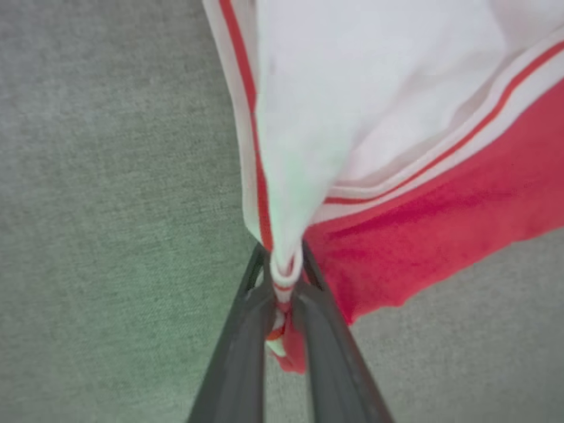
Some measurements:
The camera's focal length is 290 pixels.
Q: Depth of point [115, 178] from the viewer? Reply in plain English.
A: Estimated at 107 millimeters.
Q: How far away from the viewer does point [22, 405] sit? Reply in plain English.
A: About 119 millimeters from the camera.
Q: Distance of point [18, 275] from the lens? Reply in plain English.
A: The depth is 109 millimeters.
Q: Depth to point [539, 184], please. Reply in plain English.
A: About 117 millimeters from the camera.
